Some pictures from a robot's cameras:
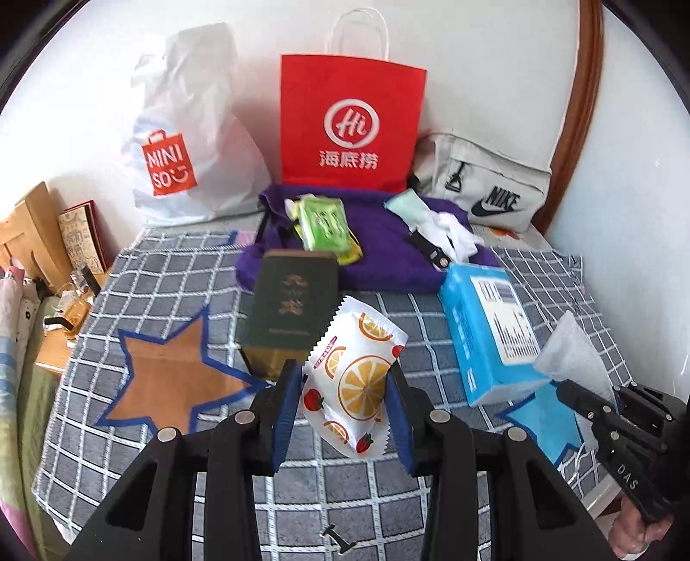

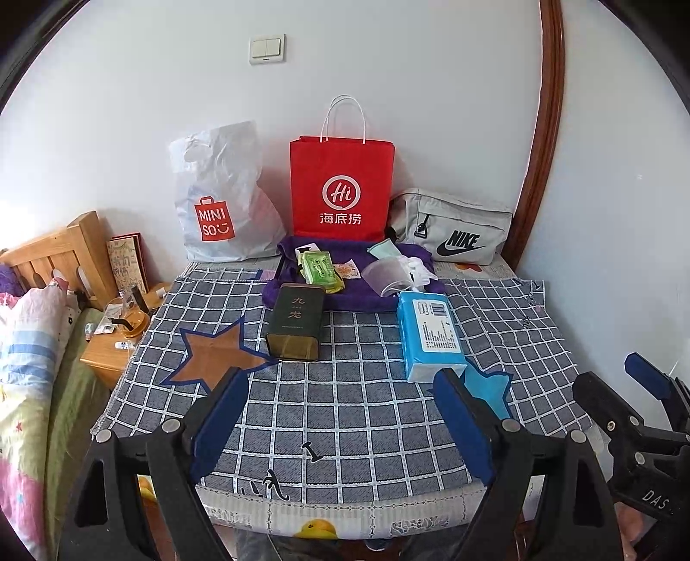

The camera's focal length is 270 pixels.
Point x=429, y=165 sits 63 centimeters from the camera.
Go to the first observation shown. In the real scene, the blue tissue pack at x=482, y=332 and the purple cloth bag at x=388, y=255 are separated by 18 centimeters, point to point.
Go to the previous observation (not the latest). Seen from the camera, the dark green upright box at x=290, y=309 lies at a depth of 22 centimeters.
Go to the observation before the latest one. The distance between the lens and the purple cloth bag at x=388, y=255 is 37 centimeters.
